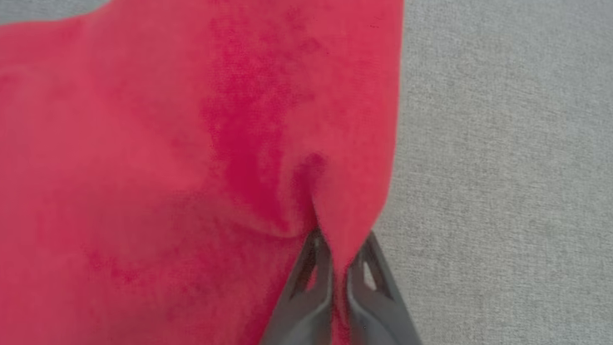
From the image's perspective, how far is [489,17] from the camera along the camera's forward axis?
0.780 feet

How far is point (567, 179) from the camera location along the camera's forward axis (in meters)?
0.208

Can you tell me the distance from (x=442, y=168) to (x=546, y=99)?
0.280 ft

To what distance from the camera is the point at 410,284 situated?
0.567ft

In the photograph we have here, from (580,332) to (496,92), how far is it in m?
0.133

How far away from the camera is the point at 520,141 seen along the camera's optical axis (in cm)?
21.0

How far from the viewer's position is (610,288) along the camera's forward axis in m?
0.190

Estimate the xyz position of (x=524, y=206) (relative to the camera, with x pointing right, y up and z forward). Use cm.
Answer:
(11.2, -1.6, 19.6)

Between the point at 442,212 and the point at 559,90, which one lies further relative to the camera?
the point at 559,90

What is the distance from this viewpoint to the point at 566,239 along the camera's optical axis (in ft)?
0.638

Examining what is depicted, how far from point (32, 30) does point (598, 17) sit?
321mm

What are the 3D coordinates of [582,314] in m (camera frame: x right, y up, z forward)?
(0.139, -0.071, 0.182)

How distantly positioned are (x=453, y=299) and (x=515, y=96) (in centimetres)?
12.0

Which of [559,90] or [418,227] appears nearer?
[418,227]

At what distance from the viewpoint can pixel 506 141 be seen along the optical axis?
208 millimetres

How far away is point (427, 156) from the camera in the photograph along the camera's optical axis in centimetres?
19.6

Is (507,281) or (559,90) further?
(559,90)

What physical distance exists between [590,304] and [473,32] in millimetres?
161

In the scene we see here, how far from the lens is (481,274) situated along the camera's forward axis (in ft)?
0.590

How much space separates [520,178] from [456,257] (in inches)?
2.33

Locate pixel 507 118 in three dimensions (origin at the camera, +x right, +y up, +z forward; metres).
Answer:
(0.108, 0.030, 0.213)
